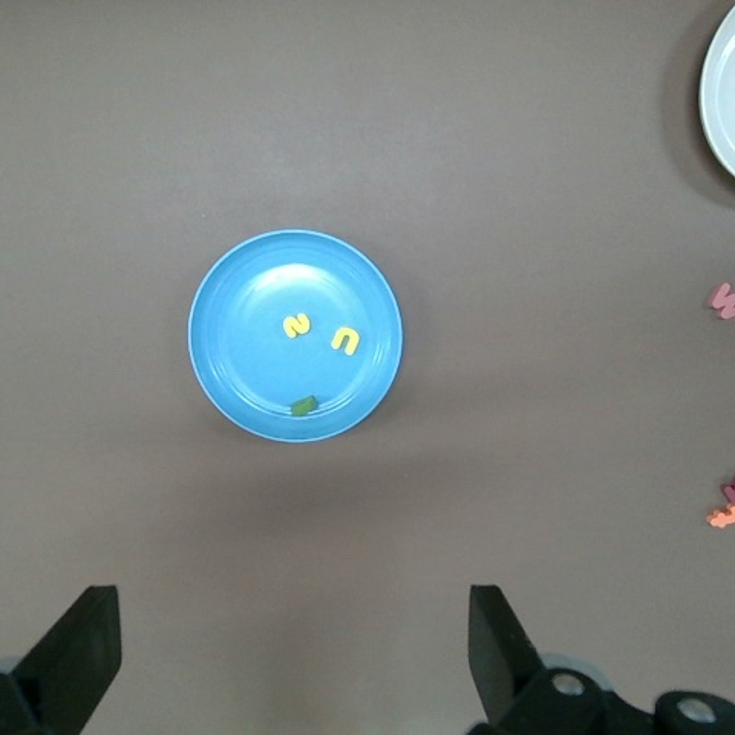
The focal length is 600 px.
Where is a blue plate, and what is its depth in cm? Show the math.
Position in the image: (293, 314)
Edges: (189, 336), (401, 336)
Size in pixels = 401 − 189 = 212 px
Real size ≈ 19.7 cm
Distance from the camera = focal length × real size ÷ size in pixels = 600 × 19.7 ÷ 212 = 55.8 cm
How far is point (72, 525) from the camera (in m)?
0.60
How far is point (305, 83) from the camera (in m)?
0.53
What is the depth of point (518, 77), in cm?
53.4
